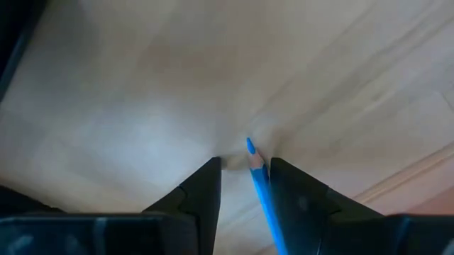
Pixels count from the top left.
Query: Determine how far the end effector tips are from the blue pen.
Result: About 5 mm.
